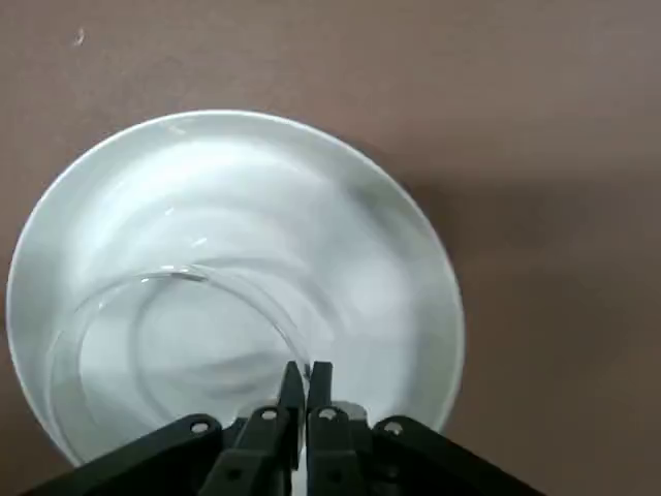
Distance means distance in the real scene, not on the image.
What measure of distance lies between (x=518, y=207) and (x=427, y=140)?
48mm

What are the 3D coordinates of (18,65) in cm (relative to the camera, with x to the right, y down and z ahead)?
(-12.5, -7.5, 15.8)

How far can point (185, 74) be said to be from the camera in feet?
0.517

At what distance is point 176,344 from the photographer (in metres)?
0.181

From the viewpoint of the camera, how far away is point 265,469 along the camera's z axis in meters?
0.088

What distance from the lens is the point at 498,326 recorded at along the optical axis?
180 millimetres

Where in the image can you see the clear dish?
(185, 341)

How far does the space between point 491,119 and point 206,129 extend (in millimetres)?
113

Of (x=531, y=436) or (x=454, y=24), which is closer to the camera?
(x=454, y=24)

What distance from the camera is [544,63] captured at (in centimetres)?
15.4

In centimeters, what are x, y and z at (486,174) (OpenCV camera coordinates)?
(6.4, -3.3, 16.4)

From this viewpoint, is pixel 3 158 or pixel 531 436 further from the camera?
pixel 531 436

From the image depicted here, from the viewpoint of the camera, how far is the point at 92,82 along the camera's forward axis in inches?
6.26

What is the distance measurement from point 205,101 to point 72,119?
56 millimetres

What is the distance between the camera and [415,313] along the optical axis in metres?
0.174

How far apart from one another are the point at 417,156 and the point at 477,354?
9.4 centimetres

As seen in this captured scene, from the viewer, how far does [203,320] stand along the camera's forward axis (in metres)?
0.179

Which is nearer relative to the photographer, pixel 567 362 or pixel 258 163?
pixel 258 163
